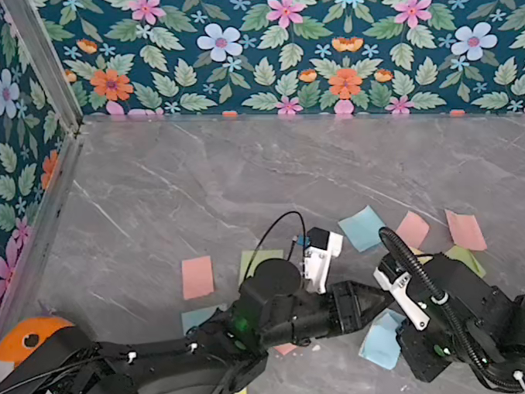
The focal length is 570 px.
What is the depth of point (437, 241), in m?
1.037
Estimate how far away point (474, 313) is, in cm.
54.9
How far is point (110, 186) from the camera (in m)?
1.116
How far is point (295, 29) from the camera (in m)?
1.099
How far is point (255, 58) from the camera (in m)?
1.148
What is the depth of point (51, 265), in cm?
101.4
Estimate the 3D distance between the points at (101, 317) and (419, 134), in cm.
71.2
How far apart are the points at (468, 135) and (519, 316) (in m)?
0.713
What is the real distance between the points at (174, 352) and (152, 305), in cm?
41.1
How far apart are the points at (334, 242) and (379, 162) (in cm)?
39.9
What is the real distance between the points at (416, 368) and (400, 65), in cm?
68.0
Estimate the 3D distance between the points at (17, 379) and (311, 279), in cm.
38.7
